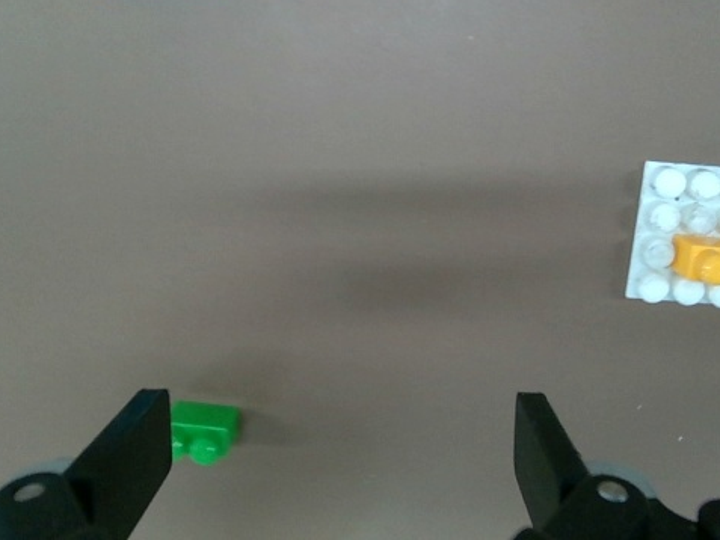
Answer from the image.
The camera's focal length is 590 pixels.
- how much to nudge the hand left or right for the yellow block at 704,260
- right: 28.4 centimeters
- If the end effector travels 50 centimeters straight along where it's pointed, does it stop short of the yellow block at 704,260? (Y/N)
- N
